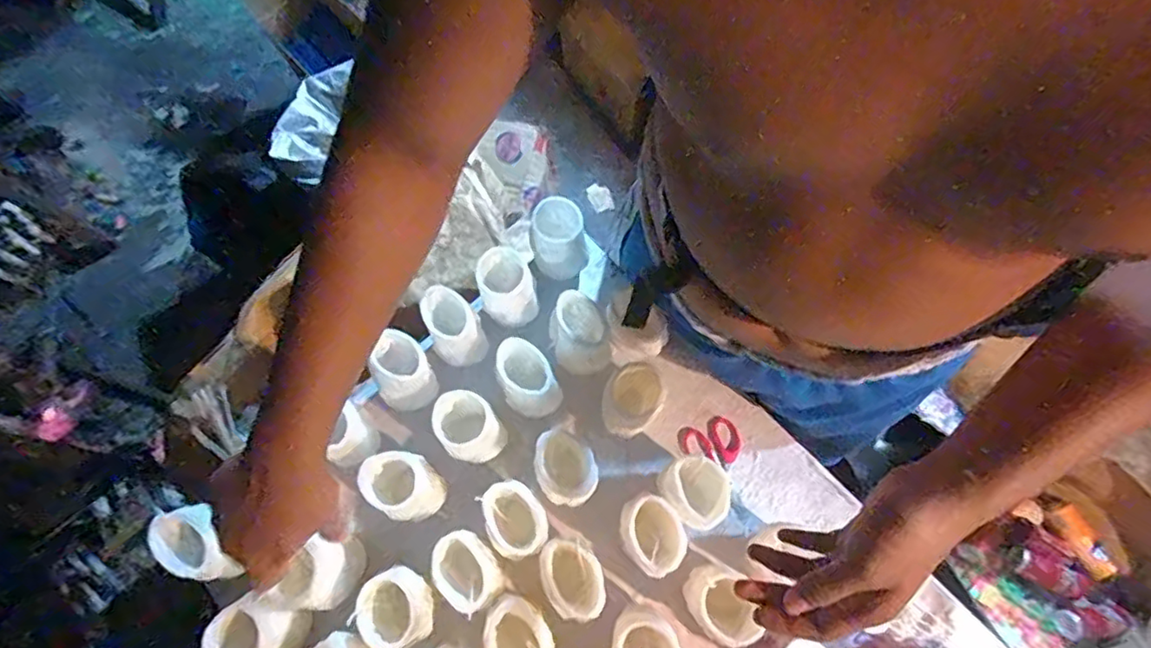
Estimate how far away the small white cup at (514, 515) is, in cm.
67.1
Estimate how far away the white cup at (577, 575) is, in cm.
64.4
